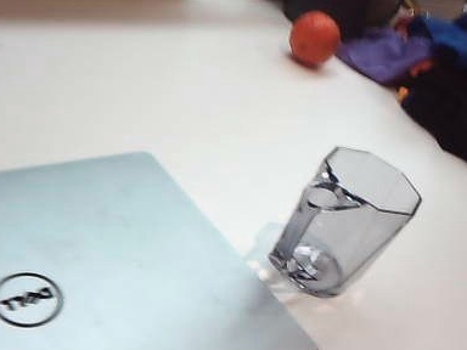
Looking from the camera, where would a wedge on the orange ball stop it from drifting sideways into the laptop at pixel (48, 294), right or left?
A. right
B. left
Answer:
B
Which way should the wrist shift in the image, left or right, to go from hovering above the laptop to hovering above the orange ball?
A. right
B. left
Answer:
A
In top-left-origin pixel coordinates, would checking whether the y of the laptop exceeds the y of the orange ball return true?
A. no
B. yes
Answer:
B
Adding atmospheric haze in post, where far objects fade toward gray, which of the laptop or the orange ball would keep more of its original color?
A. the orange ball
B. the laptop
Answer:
B
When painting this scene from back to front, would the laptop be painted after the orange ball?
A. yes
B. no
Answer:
A
